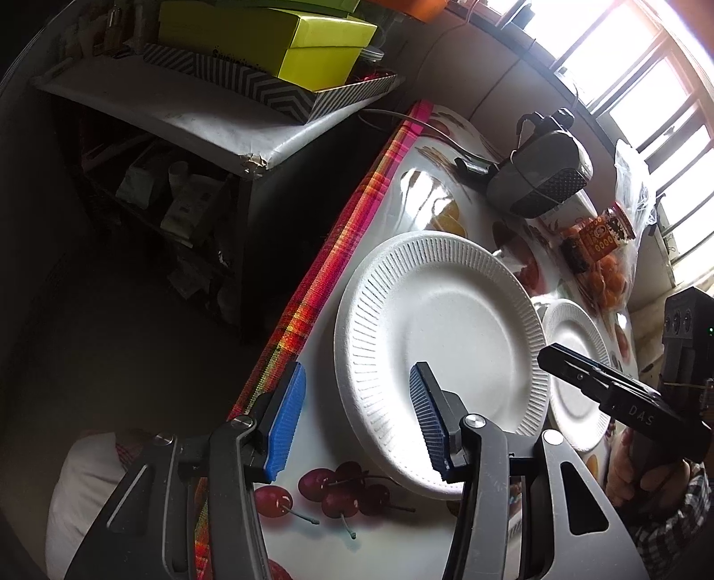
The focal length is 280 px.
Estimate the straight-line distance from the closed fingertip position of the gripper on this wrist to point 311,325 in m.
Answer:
0.034

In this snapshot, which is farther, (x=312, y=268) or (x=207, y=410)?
(x=207, y=410)

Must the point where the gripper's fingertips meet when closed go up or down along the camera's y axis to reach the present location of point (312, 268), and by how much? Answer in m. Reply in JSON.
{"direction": "up", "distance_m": 0.053}

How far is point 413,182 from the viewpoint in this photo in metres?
0.228

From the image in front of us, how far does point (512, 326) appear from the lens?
187 millimetres

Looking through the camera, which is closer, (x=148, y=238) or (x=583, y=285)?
(x=583, y=285)

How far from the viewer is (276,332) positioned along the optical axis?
0.137 m

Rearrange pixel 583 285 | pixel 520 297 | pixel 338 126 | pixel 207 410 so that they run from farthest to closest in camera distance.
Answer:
pixel 207 410 → pixel 583 285 → pixel 338 126 → pixel 520 297

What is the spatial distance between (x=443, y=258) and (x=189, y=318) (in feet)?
2.363

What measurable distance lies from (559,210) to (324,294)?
0.394 m

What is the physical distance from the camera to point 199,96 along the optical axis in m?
0.188

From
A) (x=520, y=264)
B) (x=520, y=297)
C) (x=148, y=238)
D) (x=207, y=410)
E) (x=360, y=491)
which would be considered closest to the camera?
(x=360, y=491)

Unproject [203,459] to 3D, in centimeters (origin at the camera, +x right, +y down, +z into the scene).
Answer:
(-4.6, 4.8, 6.3)

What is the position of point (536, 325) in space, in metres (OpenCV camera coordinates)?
(0.145, 0.020, 0.185)

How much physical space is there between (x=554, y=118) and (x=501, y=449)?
1.065 feet

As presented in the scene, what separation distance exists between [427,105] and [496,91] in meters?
0.197

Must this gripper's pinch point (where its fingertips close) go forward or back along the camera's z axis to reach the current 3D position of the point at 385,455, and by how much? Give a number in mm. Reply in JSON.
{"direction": "back", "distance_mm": 19}

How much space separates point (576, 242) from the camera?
0.325 meters

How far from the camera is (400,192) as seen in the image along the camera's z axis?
0.701 ft

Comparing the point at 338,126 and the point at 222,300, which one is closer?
the point at 338,126

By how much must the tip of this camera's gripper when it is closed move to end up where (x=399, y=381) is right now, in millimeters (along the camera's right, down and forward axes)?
(24, 9, 11)

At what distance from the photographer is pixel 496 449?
61 millimetres

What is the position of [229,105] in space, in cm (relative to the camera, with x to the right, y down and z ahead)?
(-12.2, -18.8, 19.6)

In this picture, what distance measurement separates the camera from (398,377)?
142 mm

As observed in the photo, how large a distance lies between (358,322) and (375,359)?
0.021 m

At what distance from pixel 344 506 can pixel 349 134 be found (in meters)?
0.469

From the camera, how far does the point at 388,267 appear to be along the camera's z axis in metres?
0.155
